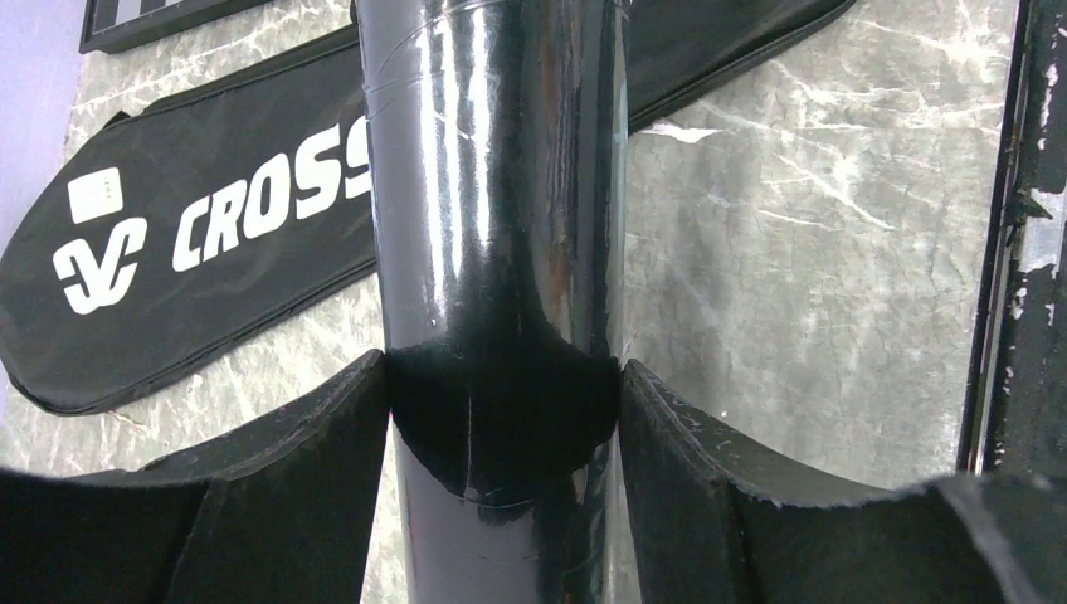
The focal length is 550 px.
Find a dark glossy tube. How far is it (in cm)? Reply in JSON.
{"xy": [498, 72], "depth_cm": 10.8}
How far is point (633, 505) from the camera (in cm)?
12.6
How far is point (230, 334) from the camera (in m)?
0.361
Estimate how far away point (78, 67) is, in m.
0.516
